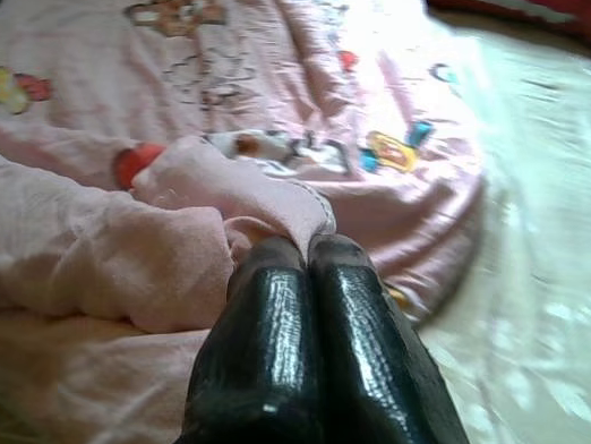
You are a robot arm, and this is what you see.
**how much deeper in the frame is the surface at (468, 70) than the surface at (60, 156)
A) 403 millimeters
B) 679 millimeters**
A) 403 millimeters

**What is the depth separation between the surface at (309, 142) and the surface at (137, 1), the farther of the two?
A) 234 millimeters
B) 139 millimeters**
A) 234 millimeters

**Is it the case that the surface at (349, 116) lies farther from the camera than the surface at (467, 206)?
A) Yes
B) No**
A) Yes

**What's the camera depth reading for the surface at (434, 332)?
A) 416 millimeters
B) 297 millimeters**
A) 416 millimeters

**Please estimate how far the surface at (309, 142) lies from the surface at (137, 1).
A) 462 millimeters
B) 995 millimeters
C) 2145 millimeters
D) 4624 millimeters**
A) 462 millimeters

